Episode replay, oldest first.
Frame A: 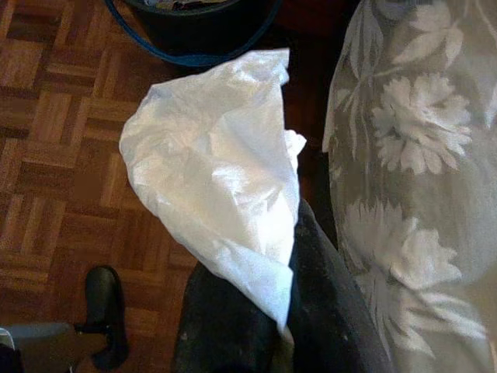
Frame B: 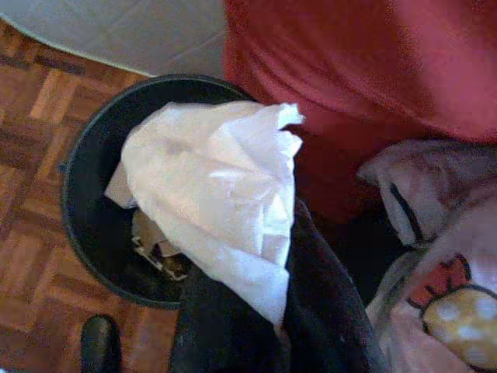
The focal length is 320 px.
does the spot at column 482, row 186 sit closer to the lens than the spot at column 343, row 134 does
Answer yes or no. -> Yes
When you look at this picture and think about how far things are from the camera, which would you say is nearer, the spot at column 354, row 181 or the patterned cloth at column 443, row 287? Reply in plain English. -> Of the spot at column 354, row 181 and the patterned cloth at column 443, row 287, the camera is closer to the patterned cloth at column 443, row 287.
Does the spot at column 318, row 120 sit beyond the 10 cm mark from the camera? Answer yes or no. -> Yes
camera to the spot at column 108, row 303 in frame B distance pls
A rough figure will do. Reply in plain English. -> In camera coordinates, the spot at column 108, row 303 in frame B has a depth of 62 cm.
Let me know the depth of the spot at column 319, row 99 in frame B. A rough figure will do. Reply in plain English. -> The estimated depth of the spot at column 319, row 99 in frame B from the camera is 30 cm.
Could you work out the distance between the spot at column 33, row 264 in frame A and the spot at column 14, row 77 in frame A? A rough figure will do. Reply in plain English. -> The distance from the spot at column 33, row 264 in frame A to the spot at column 14, row 77 in frame A is 45 cm.
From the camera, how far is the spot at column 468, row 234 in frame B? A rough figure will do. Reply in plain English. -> The camera's distance to the spot at column 468, row 234 in frame B comes out to 26 cm.
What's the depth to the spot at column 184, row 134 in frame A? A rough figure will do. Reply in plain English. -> The camera is separated from the spot at column 184, row 134 in frame A by 8 cm.
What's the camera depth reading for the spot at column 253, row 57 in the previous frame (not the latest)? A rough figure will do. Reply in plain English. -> Looking through the camera, the spot at column 253, row 57 in the previous frame (not the latest) is about 9 cm away.
